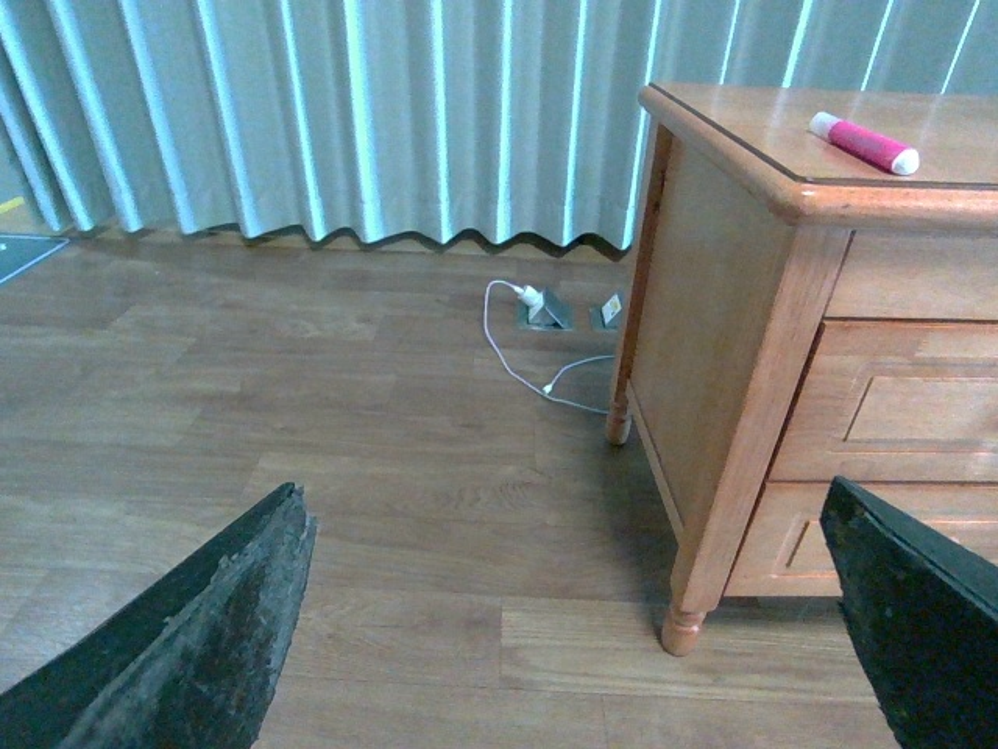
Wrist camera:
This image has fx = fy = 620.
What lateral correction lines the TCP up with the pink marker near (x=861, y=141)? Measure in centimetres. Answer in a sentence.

Seen from the wrist camera, the pink marker near (x=861, y=141) is offset from the fingertips by 23.5 cm right.

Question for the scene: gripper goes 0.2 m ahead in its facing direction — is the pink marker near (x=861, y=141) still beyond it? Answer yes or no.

yes

